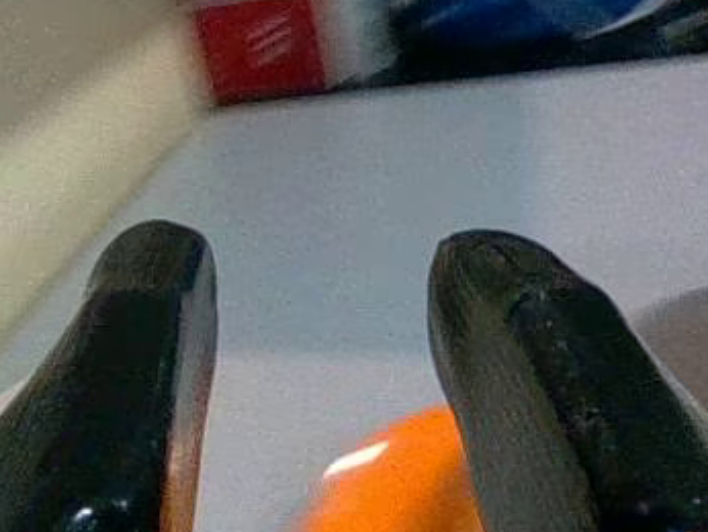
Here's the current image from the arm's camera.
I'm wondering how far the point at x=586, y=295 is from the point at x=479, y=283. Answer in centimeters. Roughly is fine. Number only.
1
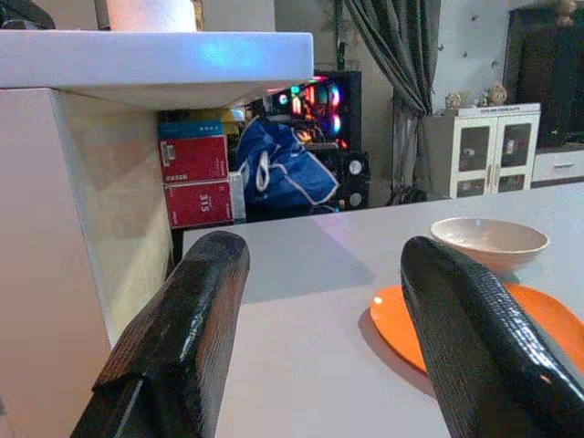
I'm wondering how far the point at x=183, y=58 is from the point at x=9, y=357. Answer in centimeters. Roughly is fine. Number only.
27
